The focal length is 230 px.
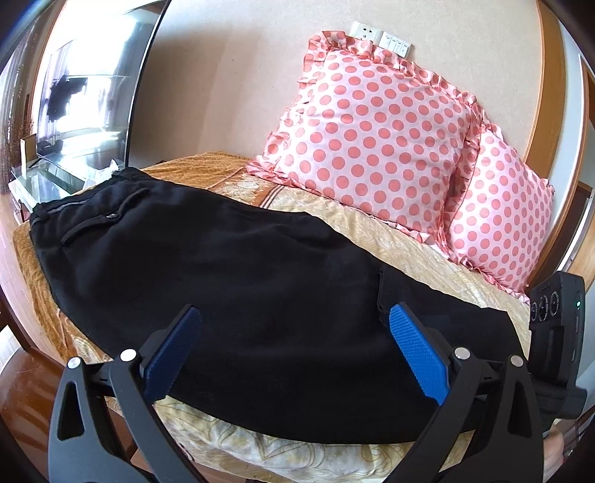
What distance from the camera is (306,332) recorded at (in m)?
0.163

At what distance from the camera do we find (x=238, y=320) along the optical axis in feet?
0.490

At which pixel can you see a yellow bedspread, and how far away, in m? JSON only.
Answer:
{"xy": [420, 249], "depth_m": 0.416}

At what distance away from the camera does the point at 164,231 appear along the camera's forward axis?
0.600 feet

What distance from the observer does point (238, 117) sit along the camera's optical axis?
56.5 centimetres

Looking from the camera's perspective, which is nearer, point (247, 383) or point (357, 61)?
point (247, 383)

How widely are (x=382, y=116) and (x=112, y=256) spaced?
0.516 meters

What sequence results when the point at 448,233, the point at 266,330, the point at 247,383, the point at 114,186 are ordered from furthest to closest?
the point at 448,233, the point at 114,186, the point at 266,330, the point at 247,383

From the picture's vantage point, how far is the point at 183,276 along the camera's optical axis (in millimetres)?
163

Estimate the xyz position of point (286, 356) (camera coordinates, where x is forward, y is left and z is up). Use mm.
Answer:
(137, 6, -75)

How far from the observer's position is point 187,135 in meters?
0.611

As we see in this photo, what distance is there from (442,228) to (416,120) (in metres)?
0.258

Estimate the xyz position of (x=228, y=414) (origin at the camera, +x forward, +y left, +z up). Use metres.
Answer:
(0.090, 0.036, -0.089)

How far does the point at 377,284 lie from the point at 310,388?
0.144 metres

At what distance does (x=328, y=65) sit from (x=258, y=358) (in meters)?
0.581

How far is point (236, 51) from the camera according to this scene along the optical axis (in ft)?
1.536

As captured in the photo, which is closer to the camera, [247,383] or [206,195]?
[247,383]

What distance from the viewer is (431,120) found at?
39.9cm
